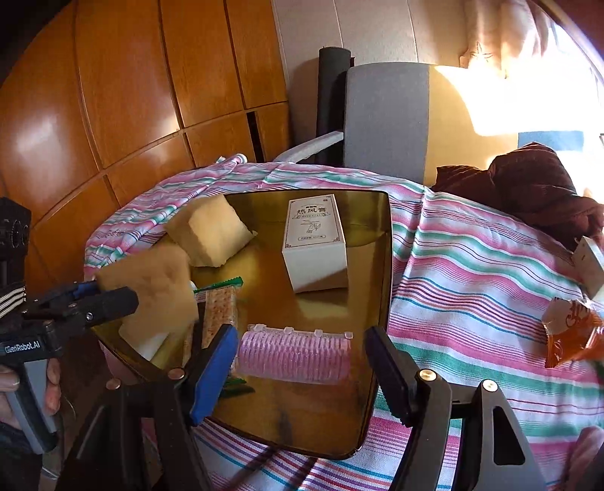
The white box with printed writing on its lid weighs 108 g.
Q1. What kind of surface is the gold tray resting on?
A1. A striped, multicoloured cloth

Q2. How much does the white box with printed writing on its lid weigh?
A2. 108 g

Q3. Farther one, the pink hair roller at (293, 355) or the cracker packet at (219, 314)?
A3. The cracker packet.

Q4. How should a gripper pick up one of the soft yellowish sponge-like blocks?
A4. Close the jaws gently around its sides so that it isn't squashed or torn.

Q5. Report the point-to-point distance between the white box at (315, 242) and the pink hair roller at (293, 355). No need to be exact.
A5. 9 cm.

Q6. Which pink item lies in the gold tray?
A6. A pink hair roller

